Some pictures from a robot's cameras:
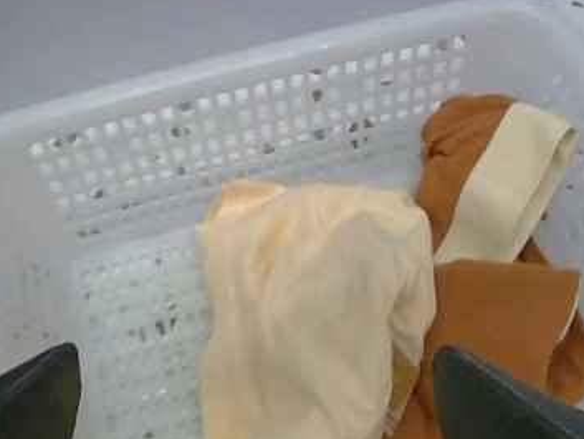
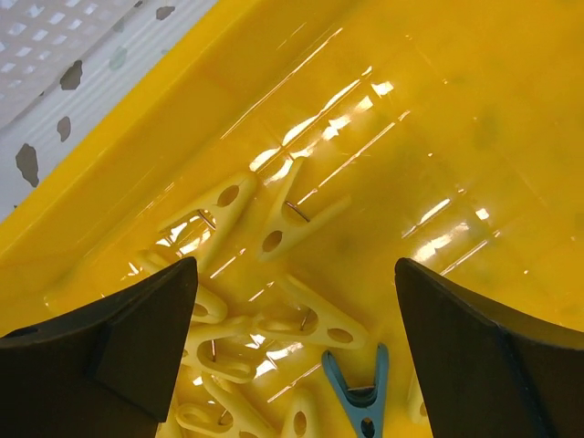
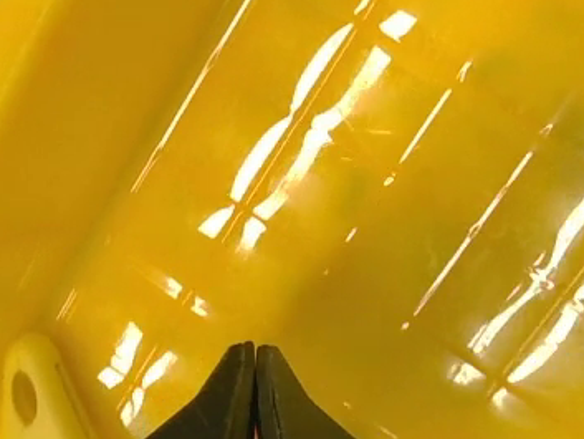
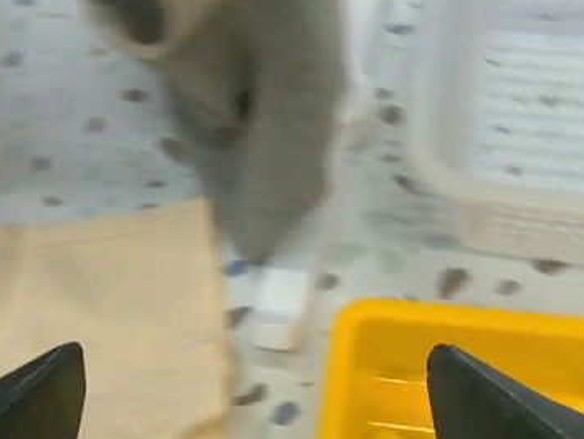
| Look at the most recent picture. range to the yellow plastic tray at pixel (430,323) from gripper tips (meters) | 0.19 |
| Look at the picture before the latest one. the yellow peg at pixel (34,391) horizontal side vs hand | left |
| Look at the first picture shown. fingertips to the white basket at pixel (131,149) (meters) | 0.24 |
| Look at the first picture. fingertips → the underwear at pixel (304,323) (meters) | 0.16 |
